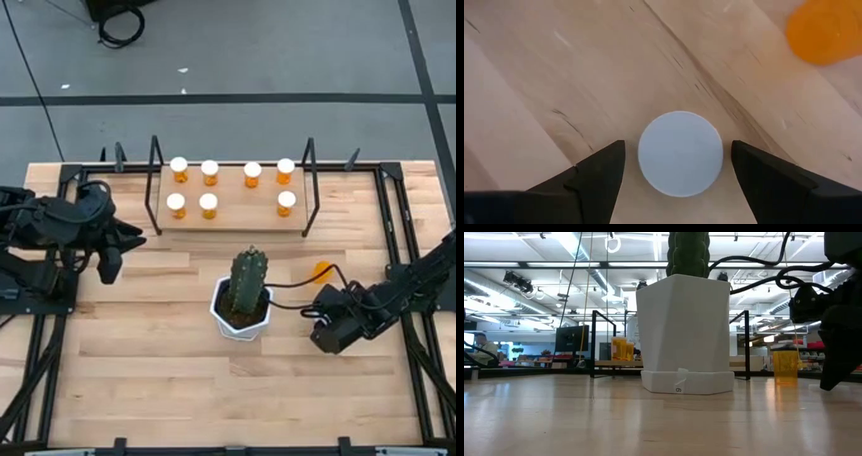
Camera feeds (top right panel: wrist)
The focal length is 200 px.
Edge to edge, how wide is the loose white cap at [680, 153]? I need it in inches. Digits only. 1.7
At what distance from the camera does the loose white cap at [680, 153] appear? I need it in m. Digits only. 0.104
